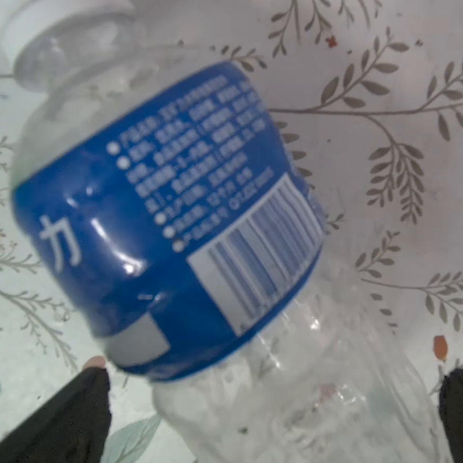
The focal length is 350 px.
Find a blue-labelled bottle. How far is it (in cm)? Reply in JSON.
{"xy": [168, 213], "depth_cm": 6.3}
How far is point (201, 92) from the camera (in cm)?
7.1
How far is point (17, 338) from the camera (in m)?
0.121
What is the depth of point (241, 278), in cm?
6.7
